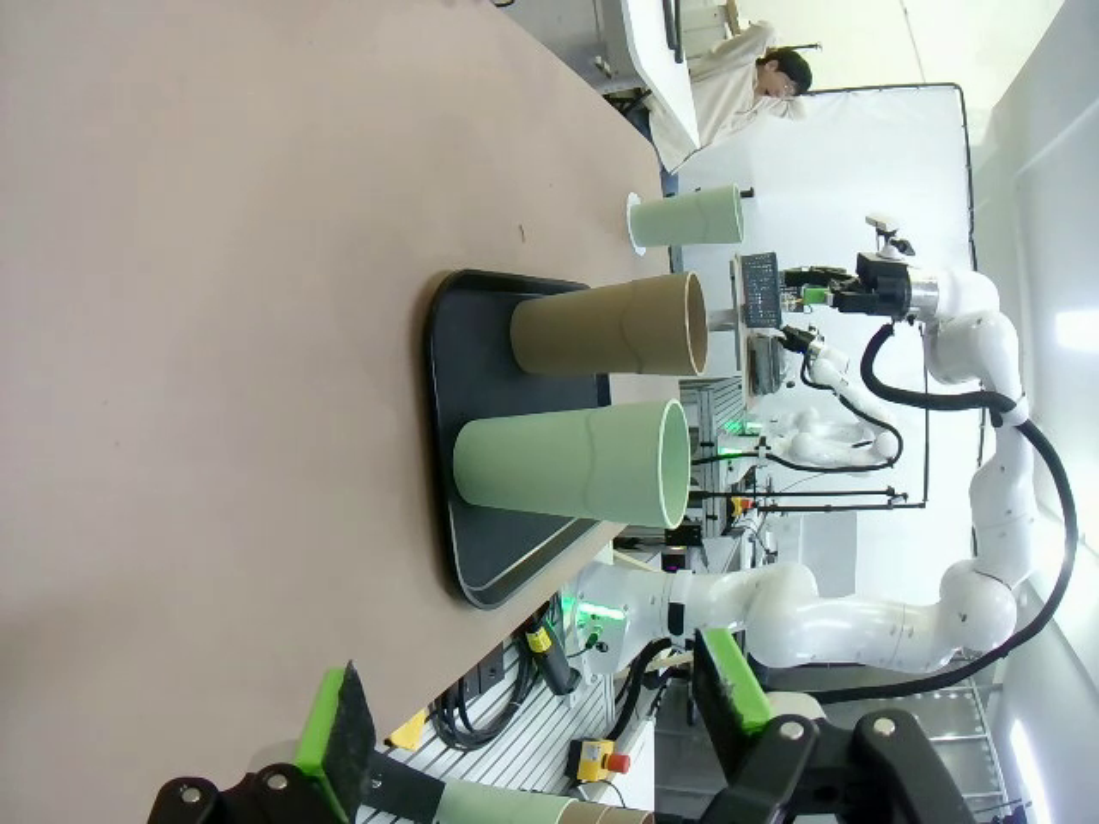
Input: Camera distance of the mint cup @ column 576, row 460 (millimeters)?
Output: 402
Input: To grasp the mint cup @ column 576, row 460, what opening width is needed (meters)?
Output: 0.072
